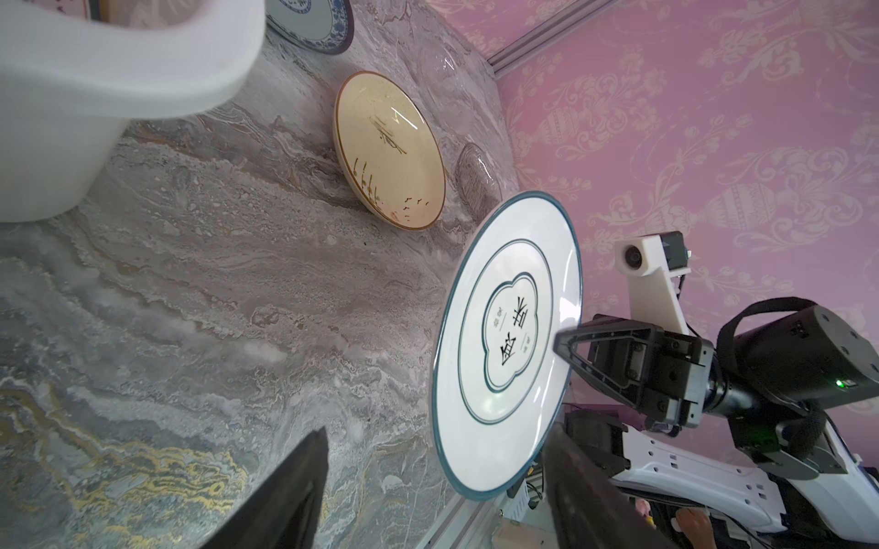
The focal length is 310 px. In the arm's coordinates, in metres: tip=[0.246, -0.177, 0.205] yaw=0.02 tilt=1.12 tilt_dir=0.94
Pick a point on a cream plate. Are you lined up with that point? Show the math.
Cream plate: pixel (386, 143)
Where the gripper would land if it went straight down: (212, 411)
Error right in the image ≈ 0.131 m
Error up in the image ≈ 0.288 m
Image right, in the arm's axes = (cos(yaw), sin(yaw)) = (cos(0.02), sin(0.02)) = (1.000, 0.020)
Image up, in the arm's axes = (-sin(yaw), cos(yaw)) = (-0.020, 1.000)
Move = error right · image right + error up · image up = 0.131 · (1.000, 0.020) + 0.288 · (-0.020, 1.000) = (0.125, 0.291) m
Goal = tip + move = (0.246, -0.177) + (0.125, 0.291) = (0.371, 0.114) m
Distance to move = √(0.125² + 0.291²) = 0.317 m
Lined up (within 0.02 m)? 0.317 ≥ 0.02, so no
